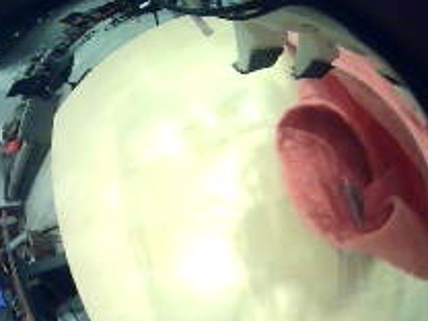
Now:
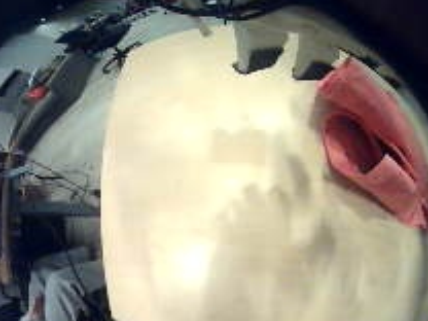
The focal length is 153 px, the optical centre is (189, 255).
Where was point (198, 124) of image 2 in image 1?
[111, 224]
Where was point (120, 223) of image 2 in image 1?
[95, 310]
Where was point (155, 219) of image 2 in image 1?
[113, 311]
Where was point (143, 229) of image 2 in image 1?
[109, 317]
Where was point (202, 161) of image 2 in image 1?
[125, 266]
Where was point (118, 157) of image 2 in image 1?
[74, 256]
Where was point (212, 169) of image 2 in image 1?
[134, 274]
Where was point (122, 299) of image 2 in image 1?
out of view
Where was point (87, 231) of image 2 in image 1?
hidden
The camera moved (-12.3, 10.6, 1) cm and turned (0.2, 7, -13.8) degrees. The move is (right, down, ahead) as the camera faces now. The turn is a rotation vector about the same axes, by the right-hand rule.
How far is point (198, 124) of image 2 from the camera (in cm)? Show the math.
Match in image 1: (111, 224)
Lens distortion: too large to triangulate
Depth ~ 16.2 cm
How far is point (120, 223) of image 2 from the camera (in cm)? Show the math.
Match in image 1: (95, 310)
Lens distortion: too large to triangulate
Depth ~ 22.0 cm
